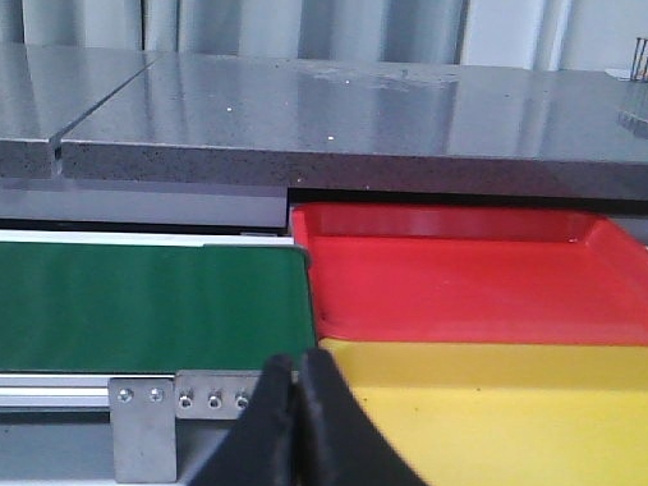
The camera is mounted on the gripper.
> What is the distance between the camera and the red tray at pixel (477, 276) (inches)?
23.1 in
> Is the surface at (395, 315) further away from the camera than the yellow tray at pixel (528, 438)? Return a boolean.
true
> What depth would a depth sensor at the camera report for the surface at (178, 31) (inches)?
44.2 in
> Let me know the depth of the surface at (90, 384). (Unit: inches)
12.7 in
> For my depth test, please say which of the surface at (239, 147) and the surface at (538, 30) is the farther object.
the surface at (538, 30)
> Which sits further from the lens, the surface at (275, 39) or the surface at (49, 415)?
the surface at (275, 39)
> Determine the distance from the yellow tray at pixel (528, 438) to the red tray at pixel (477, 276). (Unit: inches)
8.3 in
